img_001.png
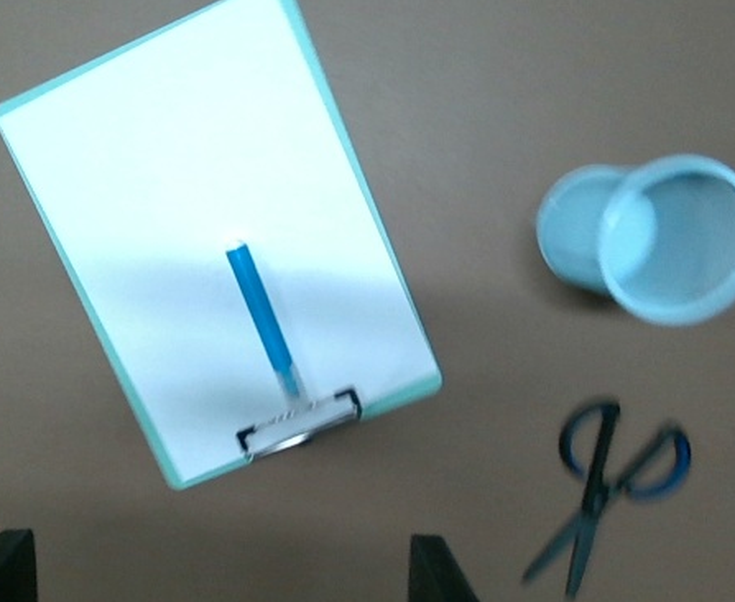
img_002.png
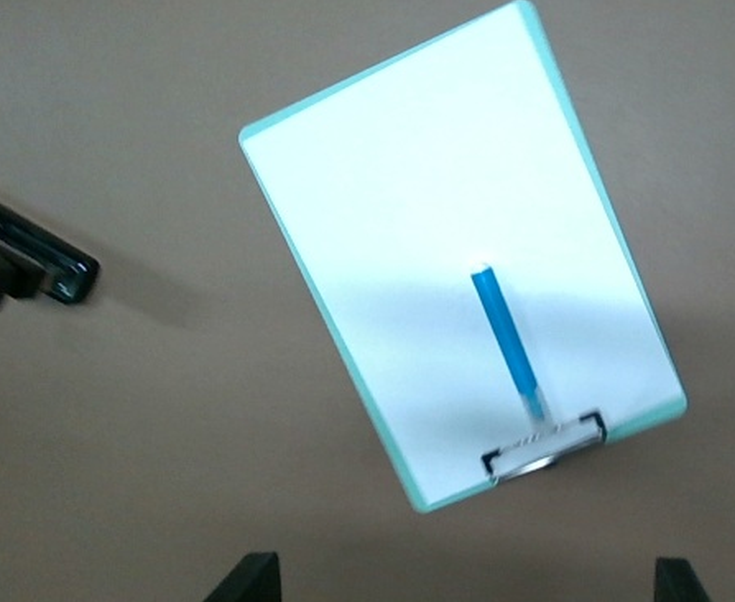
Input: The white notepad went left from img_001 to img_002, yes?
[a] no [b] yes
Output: a
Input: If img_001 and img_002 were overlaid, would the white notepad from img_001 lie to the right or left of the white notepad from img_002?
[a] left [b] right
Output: a
